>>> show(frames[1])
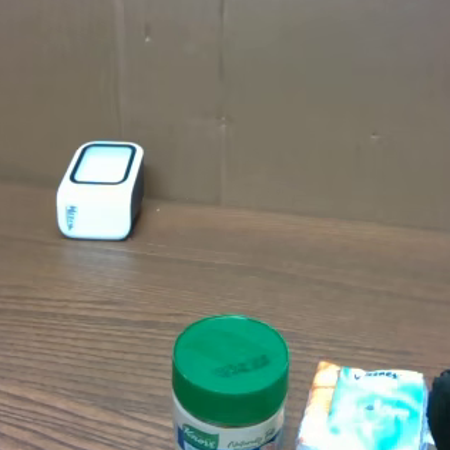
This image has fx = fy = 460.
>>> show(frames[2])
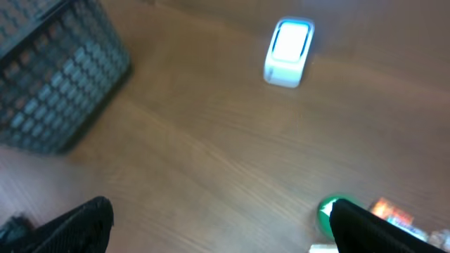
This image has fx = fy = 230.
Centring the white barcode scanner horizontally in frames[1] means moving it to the right.
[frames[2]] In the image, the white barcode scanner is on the right.
